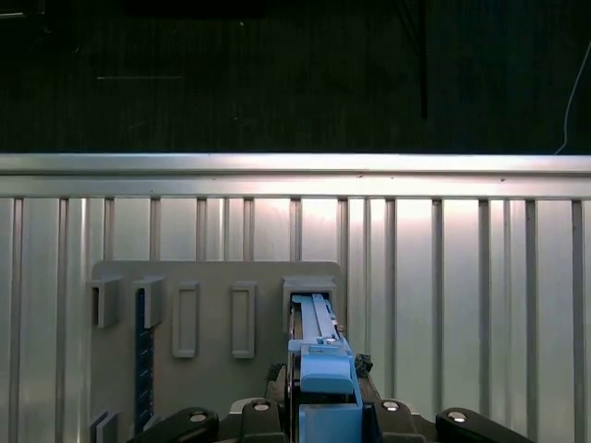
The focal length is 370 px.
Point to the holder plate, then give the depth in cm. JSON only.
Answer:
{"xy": [212, 277], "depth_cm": 29.7}

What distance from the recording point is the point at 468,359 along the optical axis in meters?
0.305

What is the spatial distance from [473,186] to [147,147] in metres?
0.991

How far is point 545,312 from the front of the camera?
0.305 metres

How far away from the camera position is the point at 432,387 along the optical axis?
0.305 meters

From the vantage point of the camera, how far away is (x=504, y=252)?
308 mm

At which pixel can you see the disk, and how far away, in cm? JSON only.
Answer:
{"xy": [319, 365], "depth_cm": 13.0}

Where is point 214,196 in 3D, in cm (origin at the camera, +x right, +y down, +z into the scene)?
(-6.7, -2.6, 30.9)

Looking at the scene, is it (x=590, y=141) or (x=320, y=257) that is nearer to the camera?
(x=320, y=257)

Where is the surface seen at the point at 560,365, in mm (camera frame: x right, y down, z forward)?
(224, 116, 304)

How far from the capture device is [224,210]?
309 mm

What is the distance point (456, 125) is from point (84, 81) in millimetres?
1129

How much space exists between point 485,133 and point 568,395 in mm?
963

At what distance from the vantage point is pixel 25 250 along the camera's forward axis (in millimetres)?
306

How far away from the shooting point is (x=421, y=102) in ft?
3.584

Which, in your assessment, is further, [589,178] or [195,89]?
[195,89]

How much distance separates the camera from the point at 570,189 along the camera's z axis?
1.009 feet

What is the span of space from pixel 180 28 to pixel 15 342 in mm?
1061
